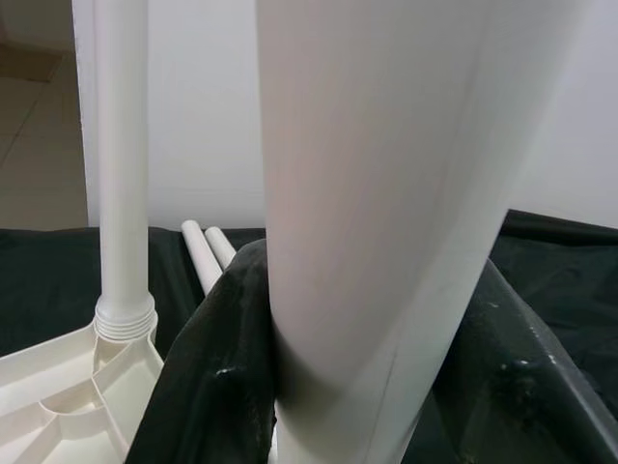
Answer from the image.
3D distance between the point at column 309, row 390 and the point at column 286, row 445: 0.02 meters
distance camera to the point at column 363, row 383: 0.06 meters
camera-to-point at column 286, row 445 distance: 0.08 meters
